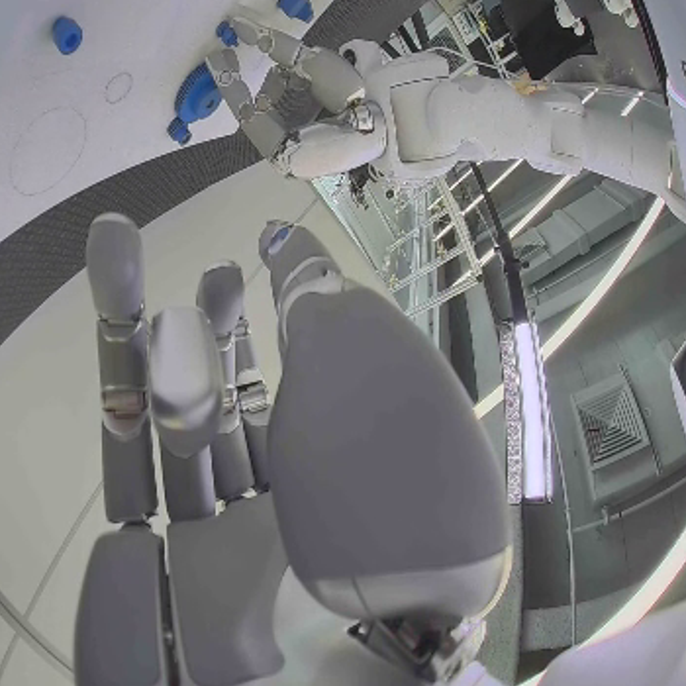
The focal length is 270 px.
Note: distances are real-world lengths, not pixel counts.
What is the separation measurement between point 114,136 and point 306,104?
18.17 inches

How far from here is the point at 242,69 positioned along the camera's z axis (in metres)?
0.22

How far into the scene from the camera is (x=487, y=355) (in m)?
2.69

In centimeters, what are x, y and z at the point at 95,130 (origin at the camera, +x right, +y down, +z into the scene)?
(-17.8, -12.8, 11.3)

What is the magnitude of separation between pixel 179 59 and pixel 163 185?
0.18 meters

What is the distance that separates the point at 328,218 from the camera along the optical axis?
49.17 inches

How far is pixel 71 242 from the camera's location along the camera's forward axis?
170mm

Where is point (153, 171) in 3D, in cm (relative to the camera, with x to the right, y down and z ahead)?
(-21.7, -16.3, 23.2)

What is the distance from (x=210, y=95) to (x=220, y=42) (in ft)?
0.14

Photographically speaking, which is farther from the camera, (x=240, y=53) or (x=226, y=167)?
(x=226, y=167)

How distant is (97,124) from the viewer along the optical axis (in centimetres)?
11.1

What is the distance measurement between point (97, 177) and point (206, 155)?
21.0cm

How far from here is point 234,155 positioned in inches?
16.50

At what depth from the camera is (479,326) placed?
2968 millimetres

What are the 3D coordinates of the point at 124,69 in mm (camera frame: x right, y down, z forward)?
(-141, -150, 99)

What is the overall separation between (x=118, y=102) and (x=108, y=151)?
0.144 ft

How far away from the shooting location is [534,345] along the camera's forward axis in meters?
0.62

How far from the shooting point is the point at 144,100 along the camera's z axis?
0.454 feet

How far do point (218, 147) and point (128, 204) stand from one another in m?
0.17
